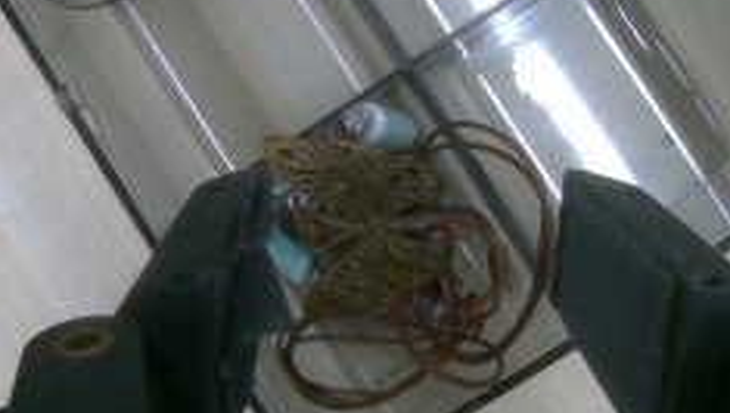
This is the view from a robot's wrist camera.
From this vantage point, how far off is the brass butterfly pendant at (368, 225)? 14.8 cm.
Tell me the distance between the camera and the surface at (184, 1). 17.0 cm.
Depth reading at the surface at (237, 10)? 16.9 cm.
Looking at this photo, what's the depth of the surface at (290, 23)? 16.9 cm.
